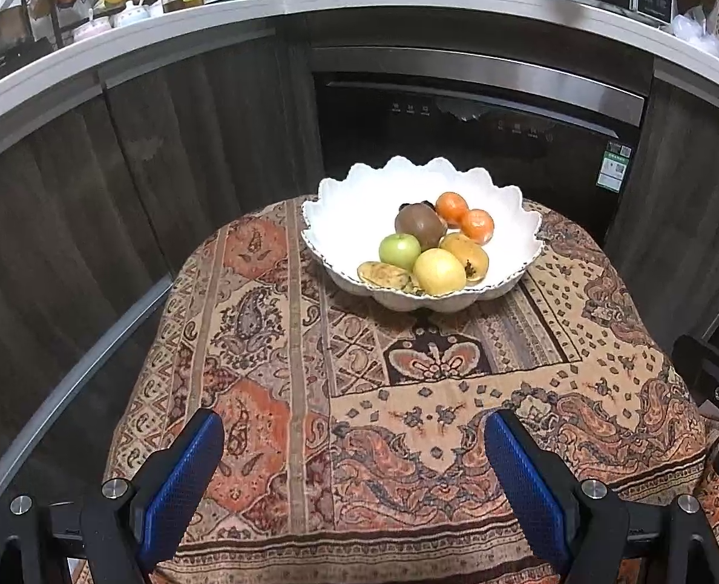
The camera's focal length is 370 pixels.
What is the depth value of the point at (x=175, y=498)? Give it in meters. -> 0.071 m
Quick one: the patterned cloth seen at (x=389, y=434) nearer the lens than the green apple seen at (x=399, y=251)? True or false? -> True
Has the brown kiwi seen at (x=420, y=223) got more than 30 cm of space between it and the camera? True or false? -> True
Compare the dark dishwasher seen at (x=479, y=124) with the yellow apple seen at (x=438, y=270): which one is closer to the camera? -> The yellow apple
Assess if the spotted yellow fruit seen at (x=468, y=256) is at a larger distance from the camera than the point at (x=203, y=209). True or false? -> False
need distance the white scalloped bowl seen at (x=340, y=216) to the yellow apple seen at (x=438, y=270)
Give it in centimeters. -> 17.0 cm
